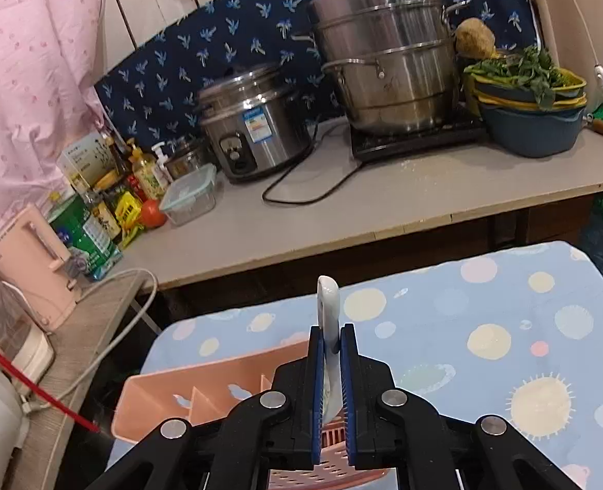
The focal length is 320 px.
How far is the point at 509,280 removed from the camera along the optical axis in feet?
1.067

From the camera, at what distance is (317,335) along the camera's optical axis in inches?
4.24

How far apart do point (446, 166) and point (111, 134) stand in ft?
3.755

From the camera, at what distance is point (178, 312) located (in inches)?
28.34

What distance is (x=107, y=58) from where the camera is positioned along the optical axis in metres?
0.919

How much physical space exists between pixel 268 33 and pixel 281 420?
0.971 metres

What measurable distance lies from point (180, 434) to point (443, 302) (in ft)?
1.125

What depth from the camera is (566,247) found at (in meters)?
0.320

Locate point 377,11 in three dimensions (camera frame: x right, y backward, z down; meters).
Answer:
(0.119, -0.433, -0.406)

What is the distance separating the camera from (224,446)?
0.194ft

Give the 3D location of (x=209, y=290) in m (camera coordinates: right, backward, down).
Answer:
(-0.191, -0.640, 0.092)

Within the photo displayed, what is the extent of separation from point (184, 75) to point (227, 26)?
0.216 meters

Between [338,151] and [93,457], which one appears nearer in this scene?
[93,457]

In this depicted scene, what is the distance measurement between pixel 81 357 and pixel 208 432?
51.6 cm

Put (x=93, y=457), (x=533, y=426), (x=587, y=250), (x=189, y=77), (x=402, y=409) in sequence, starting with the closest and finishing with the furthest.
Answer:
(x=402, y=409), (x=533, y=426), (x=93, y=457), (x=587, y=250), (x=189, y=77)

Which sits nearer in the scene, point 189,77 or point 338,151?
point 338,151

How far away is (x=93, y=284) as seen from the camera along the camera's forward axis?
635mm

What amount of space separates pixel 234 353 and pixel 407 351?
0.750 feet

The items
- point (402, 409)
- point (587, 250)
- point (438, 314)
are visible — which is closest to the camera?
point (402, 409)

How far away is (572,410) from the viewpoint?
17.7 cm

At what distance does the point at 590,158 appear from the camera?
0.394m

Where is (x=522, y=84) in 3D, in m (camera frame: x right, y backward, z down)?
(0.336, -0.366, -0.258)

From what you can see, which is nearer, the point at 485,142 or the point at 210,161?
the point at 485,142
